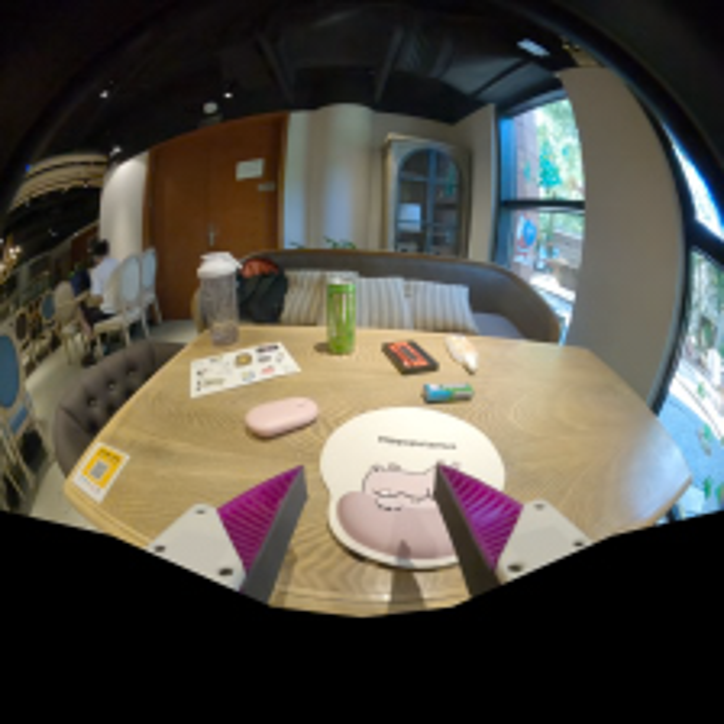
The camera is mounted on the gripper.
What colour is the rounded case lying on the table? Light pink
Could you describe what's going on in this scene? A gripper with two jaws is held over a wooden table in what looks like a café or restaurant. On the table are a mouse pad with a cartoon drawing, a pink case, a green can, a sheet of stickers and a few other small items. Behind it are a sofa with striped cushions, a wooden door, a glass-fronted cabinet and tall windows.
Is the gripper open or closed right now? It's open
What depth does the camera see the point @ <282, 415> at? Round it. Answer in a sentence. Measured from the camera, the point @ <282, 415> is 0.4 m away.
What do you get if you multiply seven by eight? Fifty-six
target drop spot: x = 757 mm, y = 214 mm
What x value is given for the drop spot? The x value given for the drop spot is 757 mm.
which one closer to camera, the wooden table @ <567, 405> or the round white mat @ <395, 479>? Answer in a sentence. Of the wooden table @ <567, 405> and the round white mat @ <395, 479>, nearest the camera position is the round white mat.
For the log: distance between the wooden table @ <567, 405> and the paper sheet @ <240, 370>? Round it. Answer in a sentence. The estimated distance from the paper sheet @ <240, 370> to the wooden table @ <567, 405> is 0.6 m.
